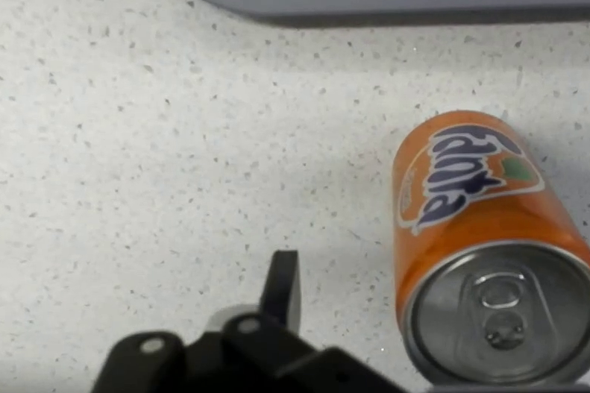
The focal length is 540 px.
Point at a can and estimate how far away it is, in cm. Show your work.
Position in the image: (503, 304)
Endpoints: (394, 251), (588, 245)
Apparent size = sqrt((588 - 394)^2 + (251 - 245)^2) = 194 px
Physical size ≈ 5.1 cm
Distance = focal length * physical size / apparent size = 540 * 5.1 / 194 = 14.2 cm
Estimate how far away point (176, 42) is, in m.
0.217
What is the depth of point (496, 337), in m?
0.146
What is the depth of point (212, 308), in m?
0.277
